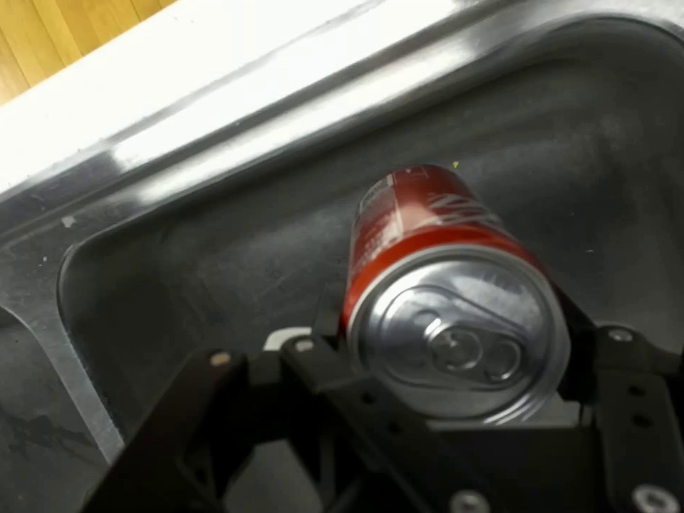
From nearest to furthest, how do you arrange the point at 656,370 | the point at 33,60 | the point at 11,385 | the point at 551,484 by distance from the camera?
the point at 551,484
the point at 656,370
the point at 11,385
the point at 33,60

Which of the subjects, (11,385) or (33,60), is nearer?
(11,385)

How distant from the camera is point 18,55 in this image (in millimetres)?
1096

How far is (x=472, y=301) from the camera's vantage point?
0.444 ft

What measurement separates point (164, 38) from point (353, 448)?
20.9 cm

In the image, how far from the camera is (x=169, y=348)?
38.7cm

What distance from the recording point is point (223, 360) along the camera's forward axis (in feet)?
0.375

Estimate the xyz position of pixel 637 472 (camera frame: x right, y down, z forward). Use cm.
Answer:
(4.3, 3.1, 7.6)

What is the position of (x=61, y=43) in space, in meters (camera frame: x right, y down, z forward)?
(-0.573, -0.435, 1.068)

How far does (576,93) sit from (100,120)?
26.9 cm

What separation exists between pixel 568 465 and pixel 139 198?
9.50 inches

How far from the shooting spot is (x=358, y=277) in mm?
143

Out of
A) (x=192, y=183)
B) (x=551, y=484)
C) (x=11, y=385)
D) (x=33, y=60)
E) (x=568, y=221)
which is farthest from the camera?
(x=33, y=60)

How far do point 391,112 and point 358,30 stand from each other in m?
0.038

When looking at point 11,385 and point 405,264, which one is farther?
point 11,385

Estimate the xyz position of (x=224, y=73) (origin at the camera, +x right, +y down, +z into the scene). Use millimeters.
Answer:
(-52, -82, 232)

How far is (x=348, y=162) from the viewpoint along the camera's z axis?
362 millimetres

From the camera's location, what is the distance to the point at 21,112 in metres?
0.263

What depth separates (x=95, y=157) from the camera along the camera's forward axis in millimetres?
260

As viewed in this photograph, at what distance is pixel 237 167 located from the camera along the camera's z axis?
0.255m

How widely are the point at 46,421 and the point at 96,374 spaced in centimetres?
24.0

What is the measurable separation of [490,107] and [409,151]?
58mm

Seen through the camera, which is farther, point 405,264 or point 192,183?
point 192,183
